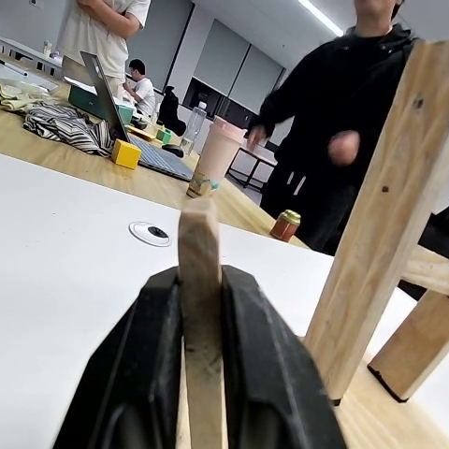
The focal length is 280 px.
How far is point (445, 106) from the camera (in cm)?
13.8
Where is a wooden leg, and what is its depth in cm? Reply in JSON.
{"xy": [442, 83], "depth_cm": 13.8}
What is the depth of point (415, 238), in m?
0.164
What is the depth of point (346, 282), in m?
0.191
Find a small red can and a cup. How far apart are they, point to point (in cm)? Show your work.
Small red can: pixel (286, 224), depth ≈ 65.6 cm
Cup: pixel (224, 139), depth ≈ 64.4 cm
Offset in the image plane ≈ 24.1 cm
Depth offset = 65.6 − 64.4 = 1.2 cm
Straight-line distance = √(offset in the image plane² + depth offset²) = √(24.1² + 1.2²) = 24.1 cm
